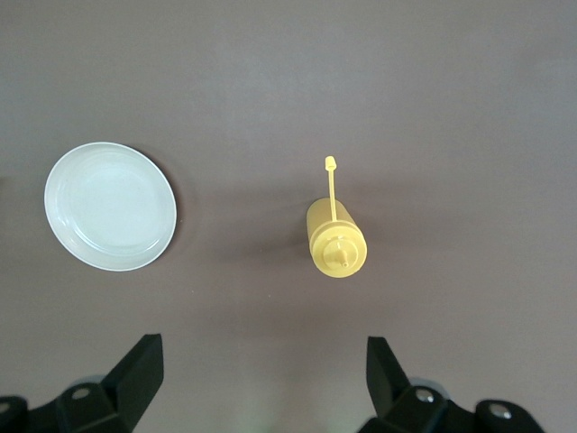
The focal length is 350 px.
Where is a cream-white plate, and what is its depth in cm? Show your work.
Position in the image: (109, 200)
Endpoints: (62, 158), (159, 255)
Size in pixels = √((159 − 62)² + (255 − 158)²) = 137 px
Physical size ≈ 19.9 cm
Depth = focal length × physical size / size in pixels = 350 × 19.9 / 137 = 50.8 cm
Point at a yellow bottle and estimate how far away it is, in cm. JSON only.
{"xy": [337, 244], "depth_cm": 37.9}
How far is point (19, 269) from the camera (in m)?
0.571
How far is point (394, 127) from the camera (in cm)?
51.2
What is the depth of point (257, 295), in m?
0.578
